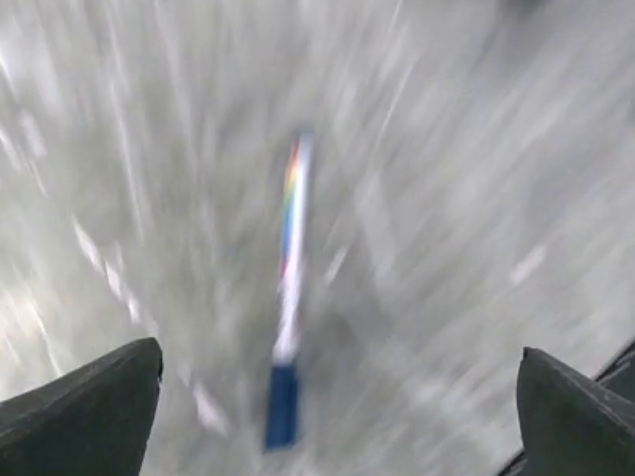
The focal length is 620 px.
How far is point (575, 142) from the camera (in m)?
0.356
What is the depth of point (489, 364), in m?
0.322
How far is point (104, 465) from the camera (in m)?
0.116
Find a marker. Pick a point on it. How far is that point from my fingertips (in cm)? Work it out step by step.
Where the fingertips would meet: pixel (338, 358), depth ≈ 14.9 cm
Marker: pixel (282, 399), depth ≈ 28.5 cm
Forward = object depth - fingertip depth = 28.5 - 14.9 = 13.6 cm
Right of the fingertips ≈ -3.1 cm
Down from the fingertips ≈ 3.5 cm
Total distance = sqrt(forward^2 + right^2 + down^2) = sqrt(13.6^2 + (-3.1)^2 + 3.5^2) = 14.4 cm
